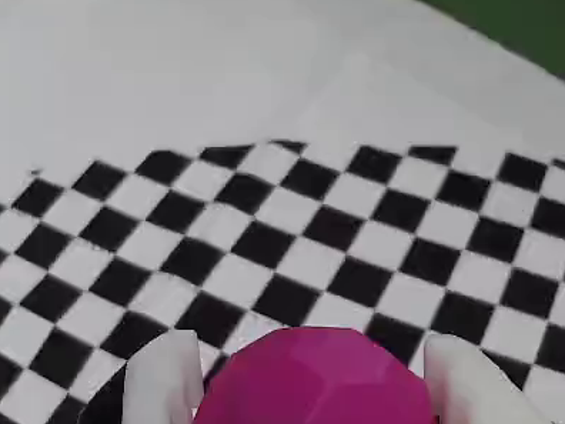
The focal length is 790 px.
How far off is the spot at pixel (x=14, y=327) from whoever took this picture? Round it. 27 centimeters
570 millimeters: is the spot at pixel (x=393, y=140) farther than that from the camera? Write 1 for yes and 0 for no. 0
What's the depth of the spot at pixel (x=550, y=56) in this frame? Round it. 37 centimeters
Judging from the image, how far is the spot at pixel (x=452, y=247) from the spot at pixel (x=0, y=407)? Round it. 18 centimeters
